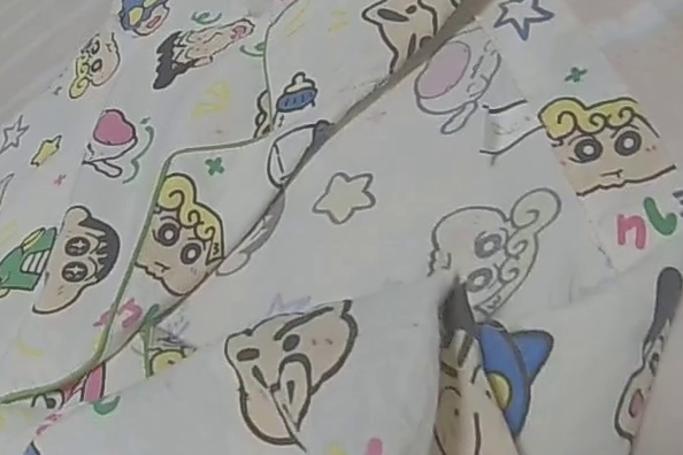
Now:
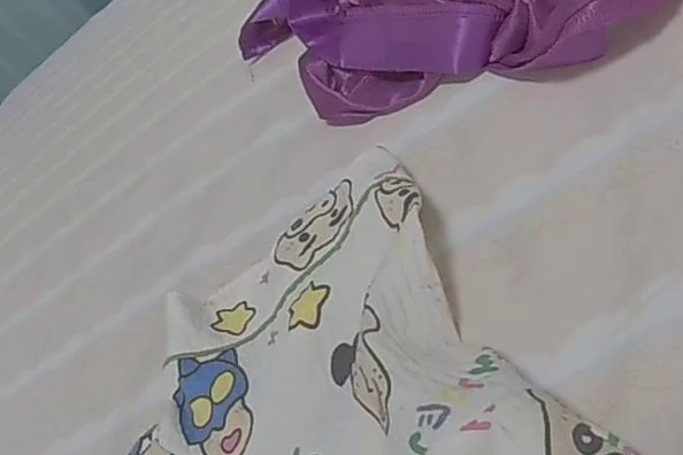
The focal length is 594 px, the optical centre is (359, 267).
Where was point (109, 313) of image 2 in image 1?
[70, 13]
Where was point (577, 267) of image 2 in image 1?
out of view
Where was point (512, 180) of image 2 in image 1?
out of view
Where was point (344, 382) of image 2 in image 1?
out of view
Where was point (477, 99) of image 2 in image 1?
out of view
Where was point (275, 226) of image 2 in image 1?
out of view
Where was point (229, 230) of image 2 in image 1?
out of view
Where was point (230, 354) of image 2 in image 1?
out of view
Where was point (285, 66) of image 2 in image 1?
out of view
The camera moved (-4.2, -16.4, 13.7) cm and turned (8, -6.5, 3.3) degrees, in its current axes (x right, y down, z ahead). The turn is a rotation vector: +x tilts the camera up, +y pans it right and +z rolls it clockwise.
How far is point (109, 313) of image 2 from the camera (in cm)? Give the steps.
In image 1: (70, 13)
Lens distortion: too large to triangulate
Depth by eye ≈ 35.9 cm
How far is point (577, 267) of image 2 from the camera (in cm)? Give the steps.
In image 1: out of view, so can't triangulate
Depth by eye ≈ 20.6 cm
